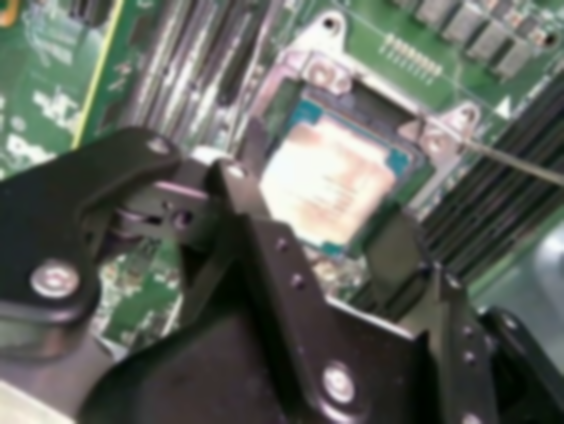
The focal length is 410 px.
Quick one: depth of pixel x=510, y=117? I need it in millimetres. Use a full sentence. Along the camera's viewing axis, pixel x=510, y=117 is 140 millimeters out.
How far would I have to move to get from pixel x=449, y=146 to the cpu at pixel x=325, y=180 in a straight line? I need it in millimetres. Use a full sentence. The straight-line distance between pixel x=449, y=146 and the cpu at pixel x=325, y=180 is 45 millimeters.
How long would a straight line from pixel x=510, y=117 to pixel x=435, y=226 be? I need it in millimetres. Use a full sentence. The real-world distance between pixel x=510, y=117 and pixel x=435, y=226 is approximately 50 millimeters.
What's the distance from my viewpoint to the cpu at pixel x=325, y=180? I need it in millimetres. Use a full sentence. From where the picture was taken, the cpu at pixel x=325, y=180 is about 150 millimeters away.
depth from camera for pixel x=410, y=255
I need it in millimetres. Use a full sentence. The distance between the camera and pixel x=410, y=255 comes out to 129 millimeters.
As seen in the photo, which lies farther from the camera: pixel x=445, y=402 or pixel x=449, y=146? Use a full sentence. Of the two, pixel x=445, y=402 and pixel x=449, y=146, the farther is pixel x=449, y=146.
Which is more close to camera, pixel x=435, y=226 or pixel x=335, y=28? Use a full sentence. When pixel x=435, y=226 and pixel x=335, y=28 are compared by distance to the camera, the closer is pixel x=335, y=28.
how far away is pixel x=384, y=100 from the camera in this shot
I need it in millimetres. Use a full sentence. In camera coordinates, pixel x=384, y=100 has a depth of 139 millimeters.
